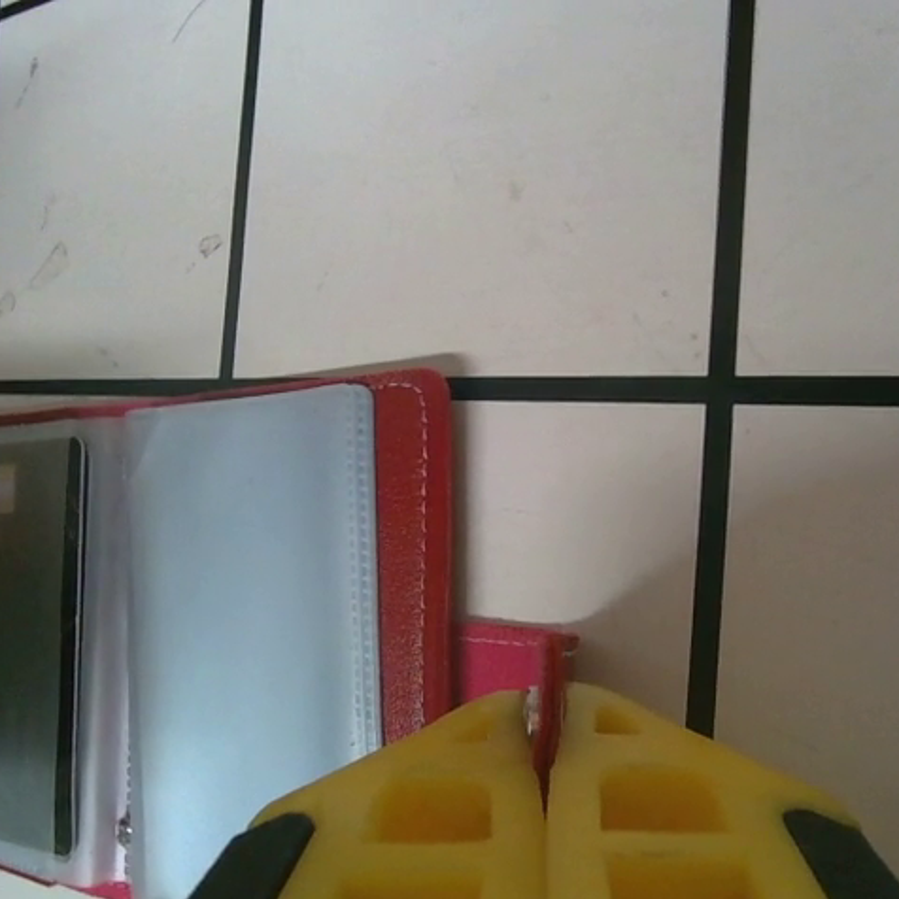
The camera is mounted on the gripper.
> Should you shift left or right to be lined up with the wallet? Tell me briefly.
Easy: left.
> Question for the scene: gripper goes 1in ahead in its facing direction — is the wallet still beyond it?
Yes
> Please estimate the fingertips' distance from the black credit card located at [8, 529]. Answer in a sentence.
It's 5.5in.
